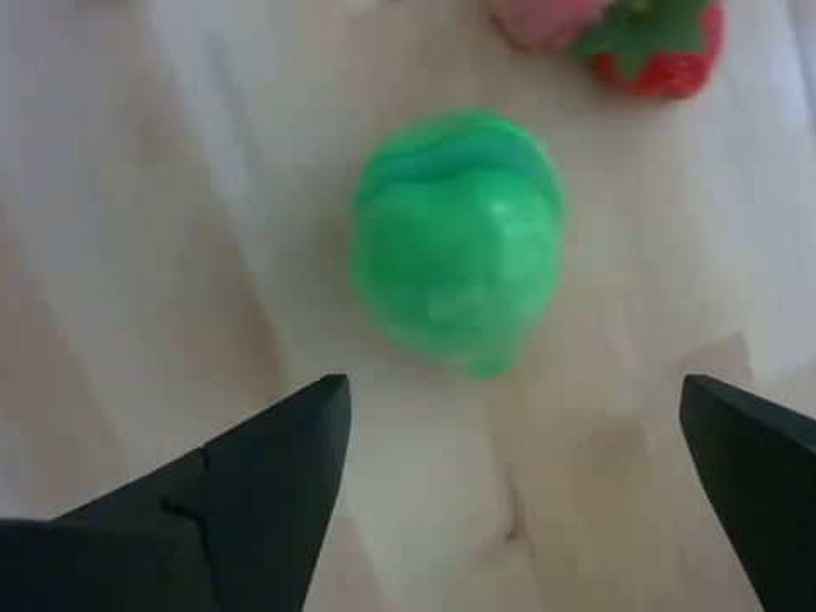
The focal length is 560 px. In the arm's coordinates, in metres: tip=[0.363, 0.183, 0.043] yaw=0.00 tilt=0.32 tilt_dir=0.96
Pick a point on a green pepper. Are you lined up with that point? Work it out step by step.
Green pepper: pixel (454, 242)
Spot straight below the gripper: (490, 359)
Offset right in the image ~ -0.015 m
Offset up in the image ~ 0.032 m
Image right, in the arm's axes = (cos(yaw), sin(yaw)) = (cos(0.00), sin(0.00)) = (1.000, 0.000)
Image up, in the arm's axes = (-sin(yaw), cos(yaw)) = (0.000, 1.000)
Move = offset right * image right + offset up * image up = -0.015 * (1.000, 0.000) + 0.032 * (0.000, 1.000) = (-0.015, 0.032) m
New position = tip + move = (0.363, 0.183) + (-0.015, 0.032) = (0.348, 0.215) m
Length of the move = sqrt((-0.015)**2 + 0.032**2) = 0.035 m
Lined up (within 0.02 m)? 0.035 >= 0.02, so no
